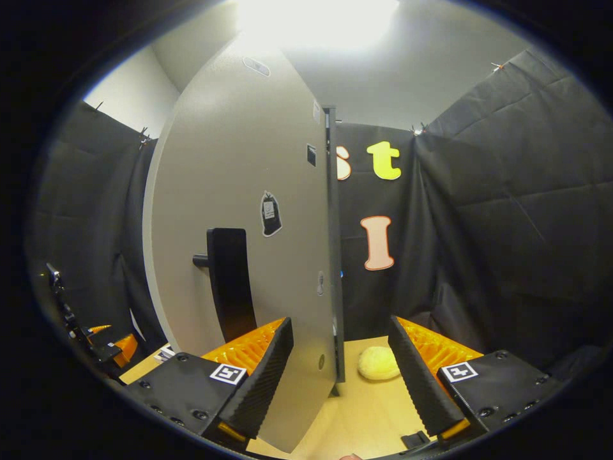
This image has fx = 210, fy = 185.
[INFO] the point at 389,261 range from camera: 94.7 cm
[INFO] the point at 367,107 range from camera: 104.7 cm
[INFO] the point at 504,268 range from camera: 43.8 cm
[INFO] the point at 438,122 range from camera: 75.9 cm
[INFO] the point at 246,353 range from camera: 9.1 cm
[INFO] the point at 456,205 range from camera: 70.9 cm
